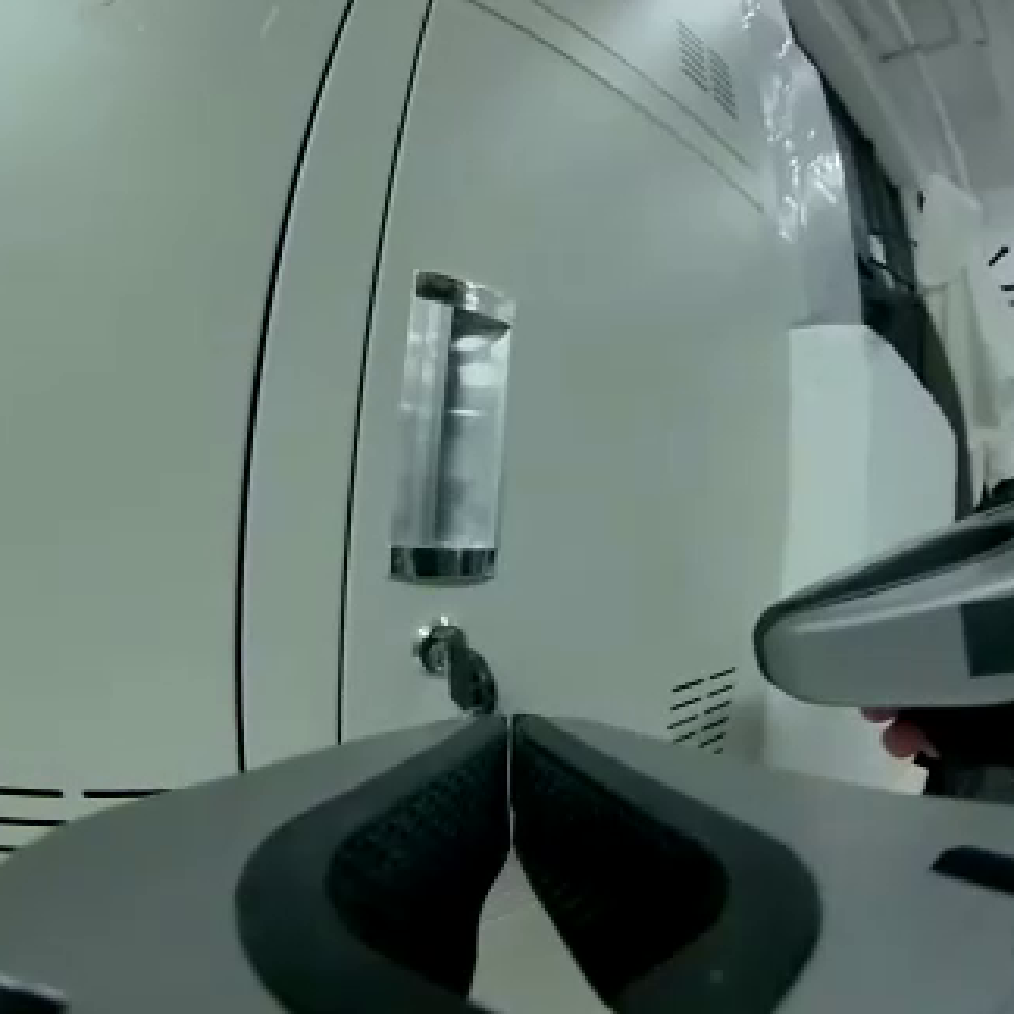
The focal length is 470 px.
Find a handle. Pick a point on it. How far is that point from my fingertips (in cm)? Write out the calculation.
Where the fingertips would meet: pixel (543, 705), depth ~ 11.0 cm
Handle: pixel (458, 330), depth ~ 16.3 cm
Ahead = object depth - fingertip depth = 16.3 - 11.0 = 5.3 cm
Right of the fingertips ~ -2.7 cm
Down from the fingertips ~ -11.0 cm
Total distance = sqrt(ahead**2 + right**2 + down**2) = sqrt(5.3**2 + (-2.7)**2 + (-11.0)**2) = 12.5 cm
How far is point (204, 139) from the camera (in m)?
0.111
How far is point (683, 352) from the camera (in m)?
0.236
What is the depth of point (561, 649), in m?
0.195
